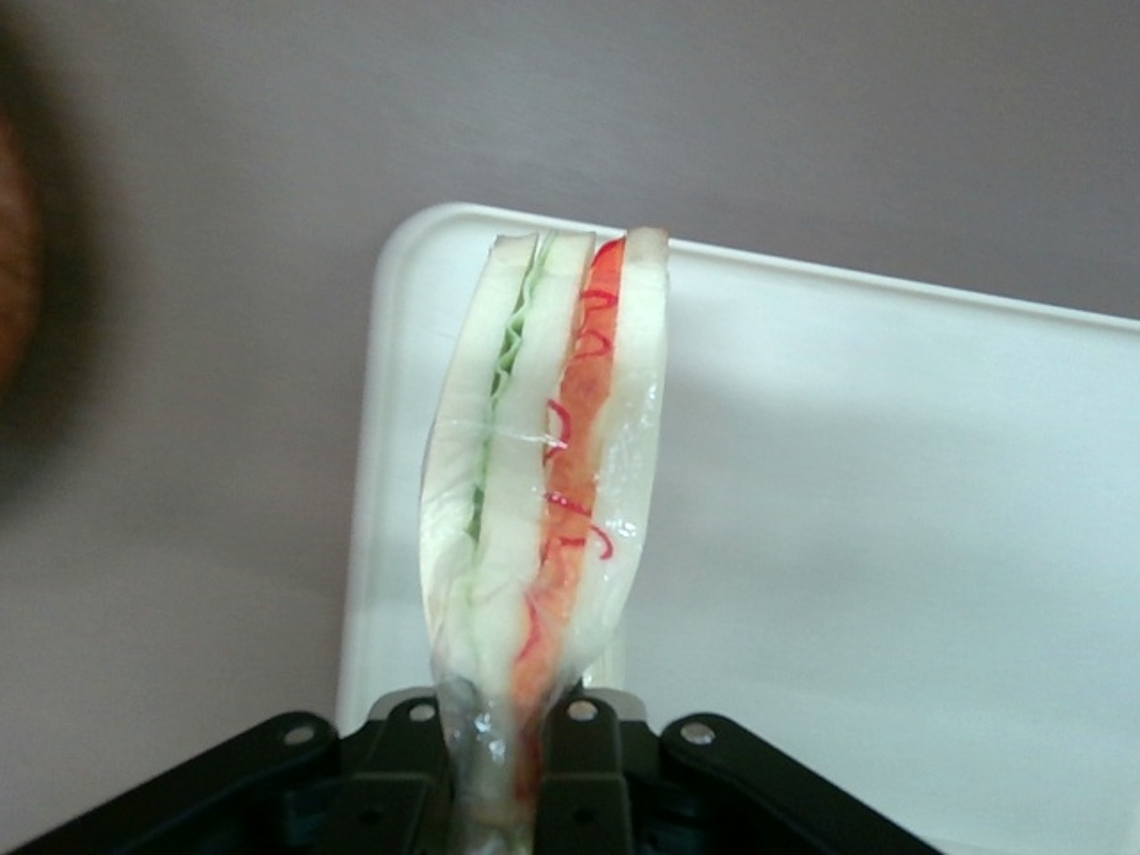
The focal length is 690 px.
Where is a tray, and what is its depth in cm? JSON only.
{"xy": [857, 535], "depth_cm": 28.9}
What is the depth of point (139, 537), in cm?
31.1
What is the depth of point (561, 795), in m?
0.089
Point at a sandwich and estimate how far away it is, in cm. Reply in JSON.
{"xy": [542, 481], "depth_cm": 13.1}
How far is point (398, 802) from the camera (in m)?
0.088
